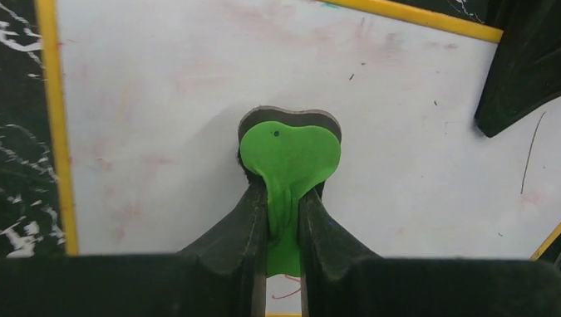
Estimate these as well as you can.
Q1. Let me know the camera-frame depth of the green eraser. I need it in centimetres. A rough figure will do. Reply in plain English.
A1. Estimated at 12 centimeters.

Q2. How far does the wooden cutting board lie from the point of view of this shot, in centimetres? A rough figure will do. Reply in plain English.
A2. I can't spot any wooden cutting board.

